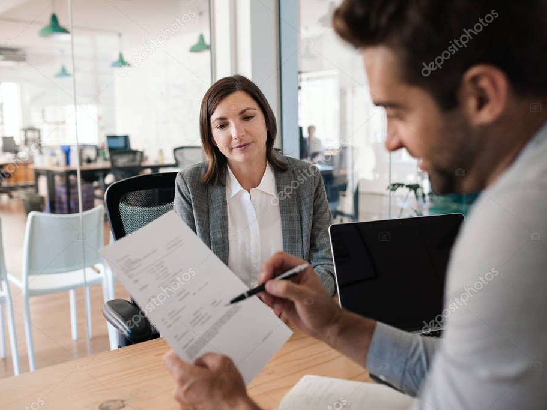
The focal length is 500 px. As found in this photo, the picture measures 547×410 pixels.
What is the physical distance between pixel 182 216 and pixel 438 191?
1274 mm

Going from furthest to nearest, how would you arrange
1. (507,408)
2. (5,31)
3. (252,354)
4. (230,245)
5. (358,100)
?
(358,100)
(5,31)
(230,245)
(252,354)
(507,408)

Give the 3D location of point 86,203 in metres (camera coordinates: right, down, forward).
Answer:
(-1.14, -0.01, 3.06)

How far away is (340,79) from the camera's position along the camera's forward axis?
128 inches

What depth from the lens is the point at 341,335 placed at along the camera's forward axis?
94 cm

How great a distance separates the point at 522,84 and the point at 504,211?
5.9 inches

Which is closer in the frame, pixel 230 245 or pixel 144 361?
pixel 144 361

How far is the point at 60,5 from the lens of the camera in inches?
110

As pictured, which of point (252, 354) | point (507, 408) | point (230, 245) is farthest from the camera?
point (230, 245)

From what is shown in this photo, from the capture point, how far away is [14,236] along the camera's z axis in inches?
111

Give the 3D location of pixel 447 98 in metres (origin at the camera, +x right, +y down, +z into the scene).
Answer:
(0.20, -0.12, 0.56)

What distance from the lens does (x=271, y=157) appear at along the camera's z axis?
6.73ft

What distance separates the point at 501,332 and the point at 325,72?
118 inches

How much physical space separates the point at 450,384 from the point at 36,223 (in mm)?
2743

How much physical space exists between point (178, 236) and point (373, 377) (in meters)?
0.54

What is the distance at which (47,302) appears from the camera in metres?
3.12

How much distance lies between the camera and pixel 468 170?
59 cm

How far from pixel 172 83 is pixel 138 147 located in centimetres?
49

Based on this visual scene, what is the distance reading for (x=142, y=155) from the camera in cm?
328

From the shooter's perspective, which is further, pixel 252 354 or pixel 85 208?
pixel 85 208

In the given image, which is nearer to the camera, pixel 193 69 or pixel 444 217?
pixel 444 217

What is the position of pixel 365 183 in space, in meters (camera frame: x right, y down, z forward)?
(0.60, -0.14, 3.30)

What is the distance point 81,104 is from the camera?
2.93m
